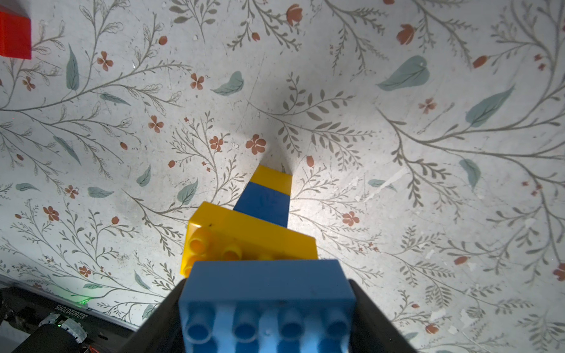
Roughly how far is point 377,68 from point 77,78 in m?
0.254

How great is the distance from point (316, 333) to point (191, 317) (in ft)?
0.134

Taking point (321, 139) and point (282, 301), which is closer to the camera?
point (282, 301)

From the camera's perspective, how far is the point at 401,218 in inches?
7.61

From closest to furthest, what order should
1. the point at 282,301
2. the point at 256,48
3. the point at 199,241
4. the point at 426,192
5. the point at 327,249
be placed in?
1. the point at 282,301
2. the point at 199,241
3. the point at 256,48
4. the point at 426,192
5. the point at 327,249

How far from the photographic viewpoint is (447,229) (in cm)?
19.3

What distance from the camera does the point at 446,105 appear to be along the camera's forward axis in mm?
161

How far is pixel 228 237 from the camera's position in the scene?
0.095 m

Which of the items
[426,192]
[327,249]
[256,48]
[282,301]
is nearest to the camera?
[282,301]

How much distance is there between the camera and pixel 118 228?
0.742 ft

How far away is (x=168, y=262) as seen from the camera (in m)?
0.235

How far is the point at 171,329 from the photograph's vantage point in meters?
0.072

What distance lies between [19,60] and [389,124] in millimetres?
328

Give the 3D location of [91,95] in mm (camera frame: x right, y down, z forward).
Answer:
(-174, -69, 181)

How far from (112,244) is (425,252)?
0.326 meters

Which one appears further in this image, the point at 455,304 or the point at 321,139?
the point at 455,304

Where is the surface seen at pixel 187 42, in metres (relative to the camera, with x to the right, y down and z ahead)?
(-0.076, -0.099, 0.160)

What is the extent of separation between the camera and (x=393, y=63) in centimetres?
15.5

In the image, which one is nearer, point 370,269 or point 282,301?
point 282,301

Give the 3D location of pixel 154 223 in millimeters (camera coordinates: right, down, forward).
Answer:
(-137, 46, 220)

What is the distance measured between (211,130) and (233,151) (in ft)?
0.083

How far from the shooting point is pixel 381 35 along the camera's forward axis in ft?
0.492

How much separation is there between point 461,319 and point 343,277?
0.232m
